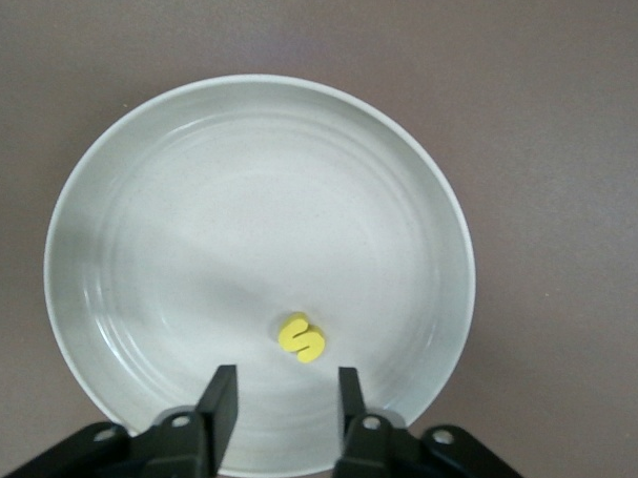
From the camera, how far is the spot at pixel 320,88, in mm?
166 mm.
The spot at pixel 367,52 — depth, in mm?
189 mm.
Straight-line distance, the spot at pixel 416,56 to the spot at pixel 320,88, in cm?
5.6 cm.
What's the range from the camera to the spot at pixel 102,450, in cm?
10.2 cm.
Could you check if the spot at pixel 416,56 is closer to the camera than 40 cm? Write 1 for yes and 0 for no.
1
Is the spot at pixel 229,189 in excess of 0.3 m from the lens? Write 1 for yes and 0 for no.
0
